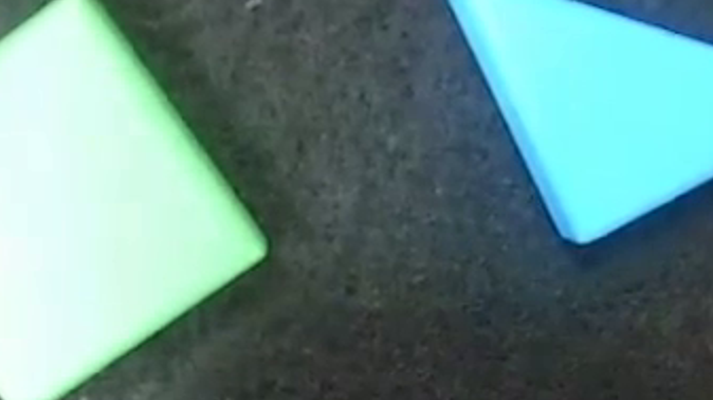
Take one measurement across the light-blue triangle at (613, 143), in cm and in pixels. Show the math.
Real size: about 2.4 cm
Opposite edges: (581, 243), (652, 26)
Size in the image = sqrt((652 - 581)^2 + (243 - 26)^2) = 228 px
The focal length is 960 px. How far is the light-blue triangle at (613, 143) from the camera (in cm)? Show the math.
Depth = focal length * real size / size in the image = 960 * 2.4 / 228 = 10.1 cm
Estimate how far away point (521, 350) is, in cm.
12.1
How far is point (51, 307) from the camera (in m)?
0.109
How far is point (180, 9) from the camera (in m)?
0.111
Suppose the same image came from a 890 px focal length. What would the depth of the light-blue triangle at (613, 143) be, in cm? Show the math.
Depth = focal length * real size / size in the image = 890 * 2.4 / 228 = 9.4 cm
